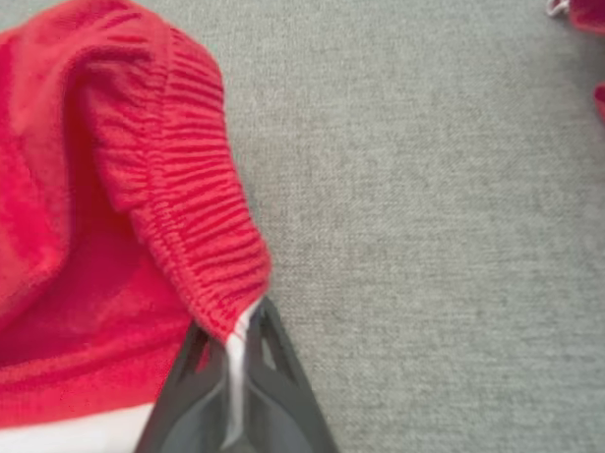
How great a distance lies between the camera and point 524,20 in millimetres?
193

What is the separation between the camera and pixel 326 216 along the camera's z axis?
5.30 inches

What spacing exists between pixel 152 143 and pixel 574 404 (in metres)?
0.101

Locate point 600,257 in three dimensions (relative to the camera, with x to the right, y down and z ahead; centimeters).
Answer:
(6.9, 0.8, 12.6)

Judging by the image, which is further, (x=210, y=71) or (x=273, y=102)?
(x=273, y=102)

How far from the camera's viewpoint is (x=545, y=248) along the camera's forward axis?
12.8cm

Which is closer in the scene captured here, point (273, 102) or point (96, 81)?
point (96, 81)

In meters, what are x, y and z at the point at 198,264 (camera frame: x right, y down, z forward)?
(-0.021, 0.008, 0.096)

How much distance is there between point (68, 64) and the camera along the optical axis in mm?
95

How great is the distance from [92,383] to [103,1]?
3.40 inches

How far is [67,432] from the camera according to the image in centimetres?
9.2

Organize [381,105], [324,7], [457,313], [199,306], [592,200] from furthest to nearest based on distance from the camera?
[324,7] → [381,105] → [592,200] → [457,313] → [199,306]

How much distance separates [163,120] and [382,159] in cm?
6.8

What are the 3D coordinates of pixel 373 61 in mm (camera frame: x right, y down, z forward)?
(23, -56, 179)

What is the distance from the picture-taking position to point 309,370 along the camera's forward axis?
0.354 ft

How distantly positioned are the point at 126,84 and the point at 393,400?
87 mm

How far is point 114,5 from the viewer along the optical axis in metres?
0.107

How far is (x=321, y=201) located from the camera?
0.452 ft

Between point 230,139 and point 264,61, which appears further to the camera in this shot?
point 264,61

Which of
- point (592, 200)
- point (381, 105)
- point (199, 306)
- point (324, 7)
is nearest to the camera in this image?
point (199, 306)

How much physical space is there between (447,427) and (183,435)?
58mm

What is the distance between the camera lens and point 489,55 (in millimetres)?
179

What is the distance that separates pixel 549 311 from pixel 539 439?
0.097 feet
